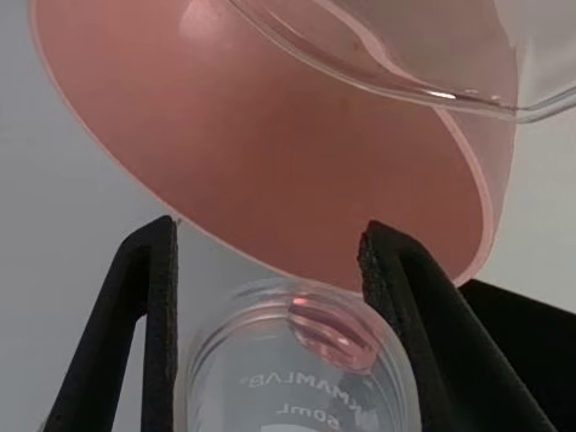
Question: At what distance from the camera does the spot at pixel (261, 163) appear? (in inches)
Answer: 11.8 inches

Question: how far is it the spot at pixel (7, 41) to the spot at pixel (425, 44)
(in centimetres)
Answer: 20.3 centimetres

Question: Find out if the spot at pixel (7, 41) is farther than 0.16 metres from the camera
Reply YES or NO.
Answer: YES

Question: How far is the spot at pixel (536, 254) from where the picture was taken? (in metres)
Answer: 0.354 metres

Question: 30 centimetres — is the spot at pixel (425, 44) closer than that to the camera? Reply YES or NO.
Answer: YES

